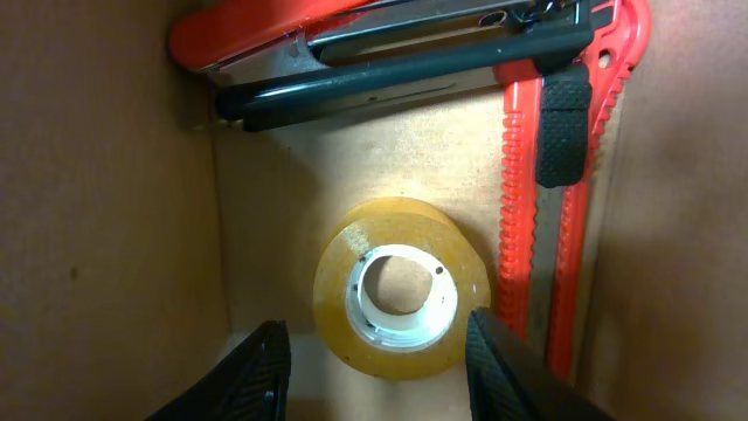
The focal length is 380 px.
- gripper lateral delta to the yellow tape roll at 401,346 (mm; count right as positive): 9
- jaw tips to the yellow tape roll at 401,346 forward along the gripper's axis (mm): 15
